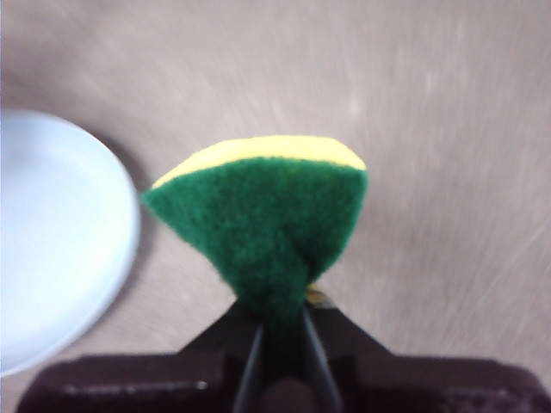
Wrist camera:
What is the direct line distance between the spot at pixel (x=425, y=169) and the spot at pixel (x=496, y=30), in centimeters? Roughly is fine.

About 20 cm.

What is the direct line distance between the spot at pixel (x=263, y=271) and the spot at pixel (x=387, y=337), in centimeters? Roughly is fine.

About 24 cm.

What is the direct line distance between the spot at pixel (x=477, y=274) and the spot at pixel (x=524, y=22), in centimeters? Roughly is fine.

About 30 cm.

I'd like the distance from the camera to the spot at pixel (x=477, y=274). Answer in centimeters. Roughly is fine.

32 cm or so.

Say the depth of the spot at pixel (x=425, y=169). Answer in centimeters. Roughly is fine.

The camera is 35 cm from the spot at pixel (x=425, y=169).

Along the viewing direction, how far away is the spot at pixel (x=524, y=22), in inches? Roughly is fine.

17 in.

